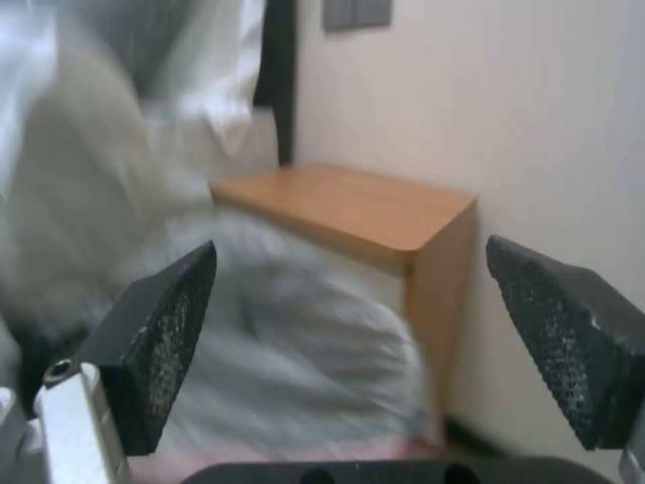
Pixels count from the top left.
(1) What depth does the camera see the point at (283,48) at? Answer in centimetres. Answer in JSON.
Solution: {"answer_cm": 81.3}
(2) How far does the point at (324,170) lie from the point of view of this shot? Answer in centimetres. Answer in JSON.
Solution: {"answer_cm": 75.0}
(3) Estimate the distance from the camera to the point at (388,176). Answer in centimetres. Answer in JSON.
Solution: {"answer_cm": 73.3}
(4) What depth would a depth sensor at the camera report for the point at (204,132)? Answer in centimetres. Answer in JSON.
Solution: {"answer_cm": 49.1}
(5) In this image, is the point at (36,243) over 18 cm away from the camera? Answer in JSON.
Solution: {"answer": true}
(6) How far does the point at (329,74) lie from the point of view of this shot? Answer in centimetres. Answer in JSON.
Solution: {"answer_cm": 78.1}
